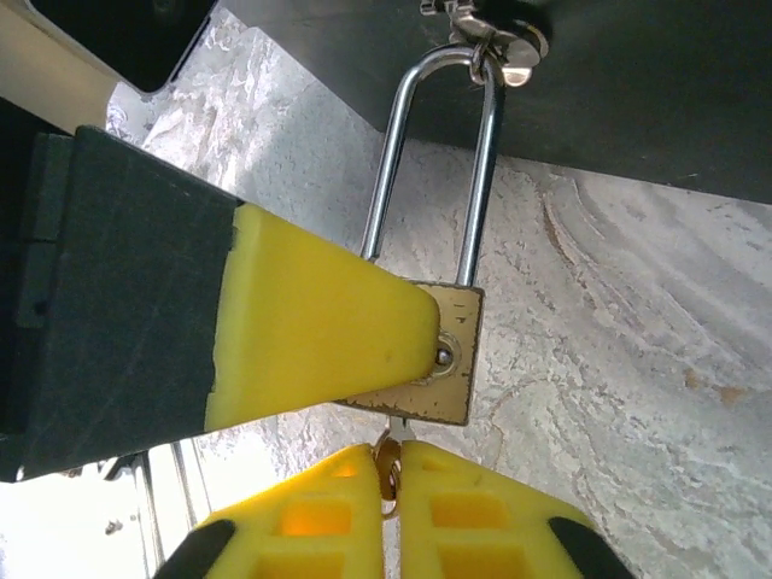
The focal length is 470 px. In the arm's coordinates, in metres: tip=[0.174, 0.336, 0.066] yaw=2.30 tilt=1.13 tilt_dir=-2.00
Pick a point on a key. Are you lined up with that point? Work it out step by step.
Key: at (386, 456)
Spot straight below the gripper: (393, 467)
Offset right in the picture ≈ 0.006 m
Offset up in the picture ≈ 0.000 m
Picture right, in the arm's axes = (cos(yaw), sin(yaw)) = (cos(2.30), sin(2.30)) = (-0.666, 0.746)
Picture up, in the arm's axes = (-sin(yaw), cos(yaw)) = (-0.746, -0.666)
Move = offset right × picture right + offset up × picture up = 0.006 × (-0.666, 0.746) + 0.000 × (-0.746, -0.666) = (-0.004, 0.004) m
New position = tip + move = (0.174, 0.336) + (-0.004, 0.004) = (0.170, 0.340) m
Distance to move = √((-0.004)² + 0.004²) = 0.006 m
Lined up (within 0.02 m)? 0.006 < 0.02, so yes
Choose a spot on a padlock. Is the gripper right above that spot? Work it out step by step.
Padlock: at (445, 350)
Spot straight below the gripper: (393, 467)
Offset right in the picture ≈ 0.020 m
Offset up in the picture ≈ 0.017 m
Picture right, in the arm's axes = (cos(yaw), sin(yaw)) = (cos(2.30), sin(2.30)) = (-0.666, 0.746)
Picture up, in the arm's axes = (-sin(yaw), cos(yaw)) = (-0.746, -0.666)
Move = offset right × picture right + offset up × picture up = 0.020 × (-0.666, 0.746) + 0.017 × (-0.746, -0.666) = (-0.026, 0.004) m
New position = tip + move = (0.174, 0.336) + (-0.026, 0.004) = (0.148, 0.340) m
Distance to move = √((-0.026)² + 0.004²) = 0.026 m
Lined up (within 0.02 m)? 0.026 ≥ 0.02, so no
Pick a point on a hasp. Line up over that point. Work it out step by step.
Hasp: at (496, 44)
Spot straight below the gripper: (393, 467)
Offset right in the picture ≈ 0.042 m
Offset up in the picture ≈ 0.082 m
Picture right, in the arm's axes = (cos(yaw), sin(yaw)) = (cos(2.30), sin(2.30)) = (-0.666, 0.746)
Picture up, in the arm's axes = (-sin(yaw), cos(yaw)) = (-0.746, -0.666)
Move = offset right × picture right + offset up × picture up = 0.042 × (-0.666, 0.746) + 0.082 × (-0.746, -0.666) = (-0.089, -0.023) m
New position = tip + move = (0.174, 0.336) + (-0.089, -0.023) = (0.085, 0.313) m
Distance to move = √((-0.089)² + (-0.023)²) = 0.092 m
Lined up already (within 0.02 m)? 0.092 ≥ 0.02, so no
